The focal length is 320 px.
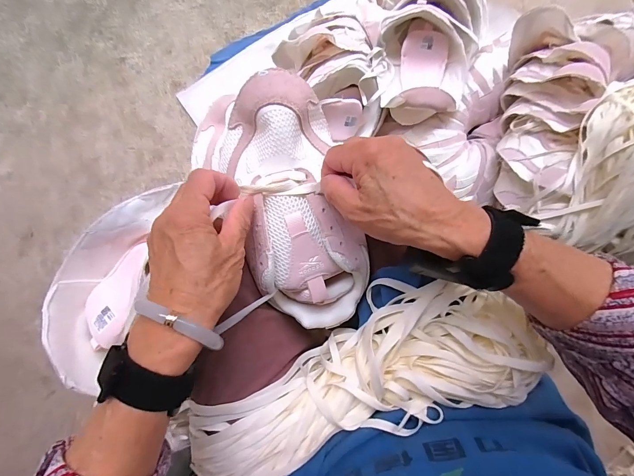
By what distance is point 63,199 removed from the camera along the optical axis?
0.764 m

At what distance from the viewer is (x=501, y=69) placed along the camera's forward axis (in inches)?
27.15

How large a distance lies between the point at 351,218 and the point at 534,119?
0.504m

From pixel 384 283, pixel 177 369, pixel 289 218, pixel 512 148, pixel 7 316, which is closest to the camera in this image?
pixel 177 369

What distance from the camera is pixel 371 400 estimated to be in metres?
0.303

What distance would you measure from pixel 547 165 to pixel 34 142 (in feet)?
3.788

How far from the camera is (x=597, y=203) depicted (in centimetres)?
47.5

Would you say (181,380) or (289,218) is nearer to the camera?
(181,380)

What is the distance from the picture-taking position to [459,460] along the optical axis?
24.2 cm

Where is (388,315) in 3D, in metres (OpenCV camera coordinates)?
(0.069, 0.075, 0.313)

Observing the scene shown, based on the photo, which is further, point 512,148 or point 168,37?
point 168,37

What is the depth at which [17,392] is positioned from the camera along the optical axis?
2.437ft

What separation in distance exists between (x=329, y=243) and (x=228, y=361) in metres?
0.144

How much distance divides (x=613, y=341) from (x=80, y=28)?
1.271m

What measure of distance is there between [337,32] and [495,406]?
28.97 inches

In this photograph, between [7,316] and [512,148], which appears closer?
[512,148]

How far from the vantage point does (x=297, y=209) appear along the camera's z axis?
0.935ft

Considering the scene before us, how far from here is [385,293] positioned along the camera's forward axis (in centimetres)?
32.5

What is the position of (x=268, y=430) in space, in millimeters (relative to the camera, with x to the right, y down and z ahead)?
(-45, 176, 291)

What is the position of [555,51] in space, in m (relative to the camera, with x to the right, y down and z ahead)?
(0.408, -0.319, 0.562)

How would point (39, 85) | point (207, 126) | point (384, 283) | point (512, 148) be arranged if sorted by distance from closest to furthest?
point (384, 283)
point (207, 126)
point (512, 148)
point (39, 85)

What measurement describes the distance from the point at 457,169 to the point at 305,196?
47.9 cm

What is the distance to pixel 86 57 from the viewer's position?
857mm
